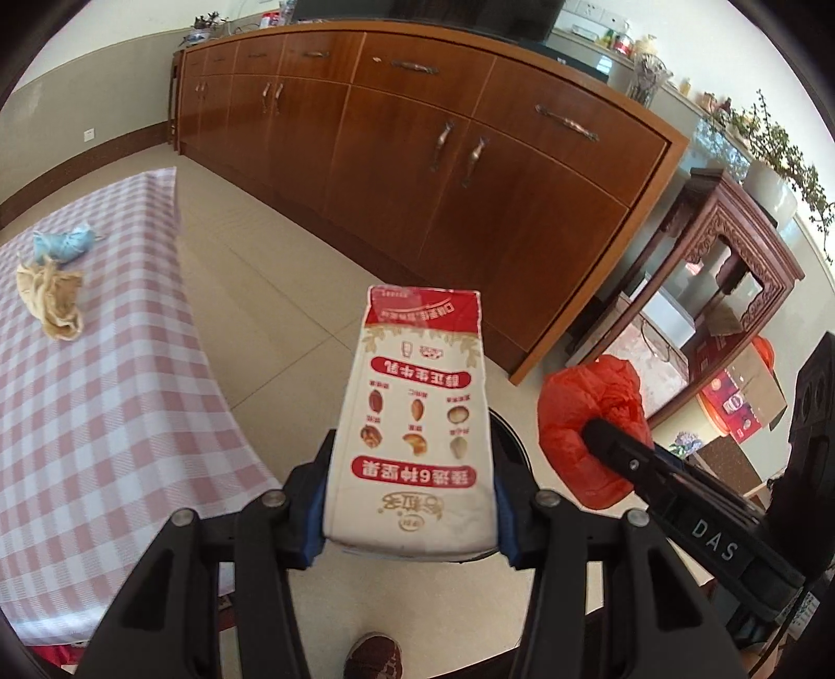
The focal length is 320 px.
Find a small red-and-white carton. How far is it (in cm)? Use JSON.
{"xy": [410, 479], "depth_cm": 8.3}
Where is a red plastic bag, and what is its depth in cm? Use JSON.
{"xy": [578, 395], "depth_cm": 13.5}
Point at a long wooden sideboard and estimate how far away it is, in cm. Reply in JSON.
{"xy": [448, 159], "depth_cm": 63.1}
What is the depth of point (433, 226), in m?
0.759
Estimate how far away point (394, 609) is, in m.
0.441
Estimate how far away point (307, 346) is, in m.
0.755
